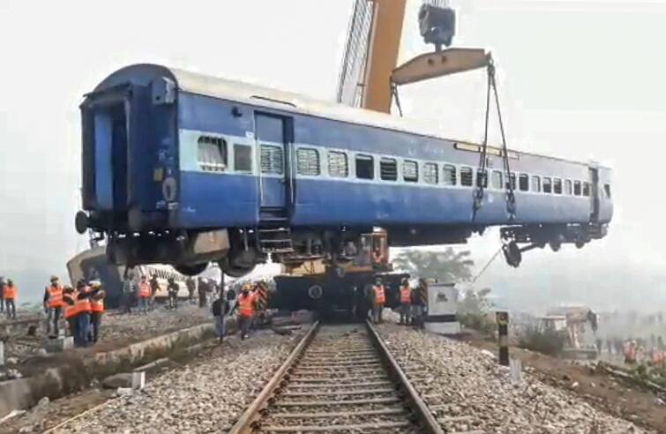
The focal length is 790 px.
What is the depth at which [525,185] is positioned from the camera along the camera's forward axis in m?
17.6

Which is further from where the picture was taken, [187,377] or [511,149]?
[511,149]

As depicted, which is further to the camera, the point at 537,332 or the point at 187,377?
the point at 537,332

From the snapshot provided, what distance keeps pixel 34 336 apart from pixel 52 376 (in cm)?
639

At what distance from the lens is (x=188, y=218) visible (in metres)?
9.73

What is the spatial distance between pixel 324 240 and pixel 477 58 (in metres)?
7.19

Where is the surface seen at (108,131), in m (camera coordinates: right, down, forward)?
(-2.98, -1.13, 10.50)

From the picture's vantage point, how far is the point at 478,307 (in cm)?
3556

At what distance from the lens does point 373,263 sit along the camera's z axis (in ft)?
59.9

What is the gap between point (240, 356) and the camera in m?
12.7

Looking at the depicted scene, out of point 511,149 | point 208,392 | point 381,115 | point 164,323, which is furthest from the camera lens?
point 164,323

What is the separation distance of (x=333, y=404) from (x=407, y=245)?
33.1ft

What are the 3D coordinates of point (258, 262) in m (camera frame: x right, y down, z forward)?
(-1.06, 0.65, 11.38)

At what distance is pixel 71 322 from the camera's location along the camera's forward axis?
48.0 feet

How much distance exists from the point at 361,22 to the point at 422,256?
103 feet

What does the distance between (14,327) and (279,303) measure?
660 centimetres

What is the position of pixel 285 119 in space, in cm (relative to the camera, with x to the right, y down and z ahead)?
(-68, -139, 1131)

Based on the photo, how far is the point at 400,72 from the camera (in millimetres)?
20609

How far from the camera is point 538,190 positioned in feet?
59.6

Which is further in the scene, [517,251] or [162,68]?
[517,251]

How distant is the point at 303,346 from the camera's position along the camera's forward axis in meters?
13.5

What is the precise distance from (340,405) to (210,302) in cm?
2403

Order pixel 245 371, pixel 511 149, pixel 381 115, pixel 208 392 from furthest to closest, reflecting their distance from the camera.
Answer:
pixel 511 149
pixel 381 115
pixel 245 371
pixel 208 392
